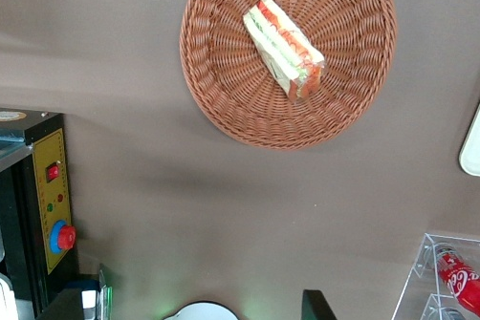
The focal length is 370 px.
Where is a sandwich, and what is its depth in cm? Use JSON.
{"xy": [284, 46], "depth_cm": 46.3}
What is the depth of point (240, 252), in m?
0.71
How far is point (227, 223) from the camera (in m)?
0.68
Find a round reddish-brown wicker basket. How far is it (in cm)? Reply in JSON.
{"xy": [222, 86], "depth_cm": 57.3}
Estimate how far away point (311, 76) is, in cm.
45.3
